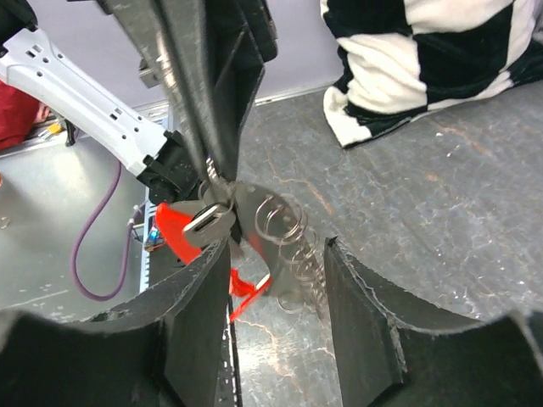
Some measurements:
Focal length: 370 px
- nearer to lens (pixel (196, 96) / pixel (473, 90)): pixel (196, 96)
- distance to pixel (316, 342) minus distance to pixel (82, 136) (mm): -310
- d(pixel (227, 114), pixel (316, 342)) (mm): 367
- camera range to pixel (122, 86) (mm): 753
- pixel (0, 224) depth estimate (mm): 658
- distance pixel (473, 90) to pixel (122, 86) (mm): 657
